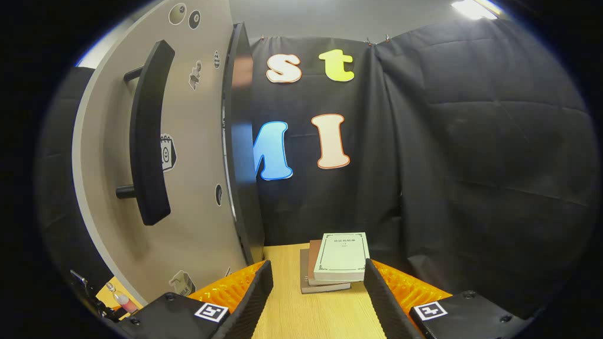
the spot at column 314, row 154 depth value (centimeters) = 80.9
camera-to-spot at column 408, row 219 distance (centimeters) = 70.4
the spot at column 400, row 262 depth from viewpoint (centimeters) = 69.6
the spot at column 341, row 252 z distance from camera (centimeters) = 52.4
the spot at column 218, row 150 to the spot at column 353, row 227 dist (centimeters) = 72.1
